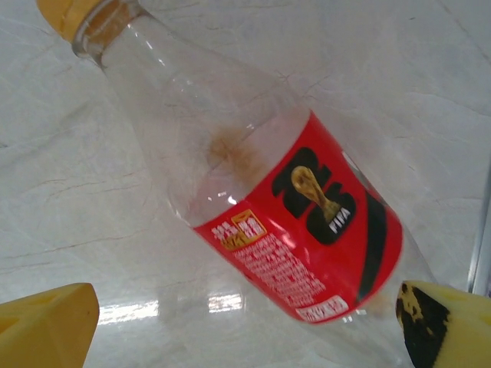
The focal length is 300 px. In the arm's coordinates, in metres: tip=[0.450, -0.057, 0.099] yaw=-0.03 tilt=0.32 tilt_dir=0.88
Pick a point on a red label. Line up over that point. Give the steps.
Red label: at (314, 238)
Going straight down, the gripper lands at: (235, 267)
Offset right in the image ≈ 0.027 m
Offset up in the image ≈ 0.014 m
Image right, in the arm's axes = (cos(yaw), sin(yaw)) = (cos(-0.03), sin(-0.03)) = (1.000, -0.030)
Image up, in the arm's axes = (-sin(yaw), cos(yaw)) = (0.030, 1.000)
Move = offset right × image right + offset up × image up = 0.027 × (1.000, -0.030) + 0.014 × (0.030, 1.000) = (0.027, 0.013) m
New position = tip + move = (0.450, -0.057) + (0.027, 0.013) = (0.477, -0.044) m
Distance to move = √(0.027² + 0.013²) = 0.030 m
Already lined up (within 0.02 m)? 0.030 ≥ 0.02, so no
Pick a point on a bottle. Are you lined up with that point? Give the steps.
Bottle: at (244, 162)
Going straight down, the gripper lands at: (235, 267)
Offset right in the image ≈ 0.004 m
Offset up in the image ≈ 0.040 m
Image right, in the arm's axes = (cos(yaw), sin(yaw)) = (cos(-0.03), sin(-0.03)) = (1.000, -0.030)
Image up, in the arm's axes = (-sin(yaw), cos(yaw)) = (0.030, 1.000)
Move = offset right × image right + offset up × image up = 0.004 × (1.000, -0.030) + 0.040 × (0.030, 1.000) = (0.005, 0.040) m
New position = tip + move = (0.450, -0.057) + (0.005, 0.040) = (0.455, -0.017) m
Distance to move = √(0.005² + 0.040²) = 0.040 m
Lined up (within 0.02 m)? 0.040 ≥ 0.02, so no
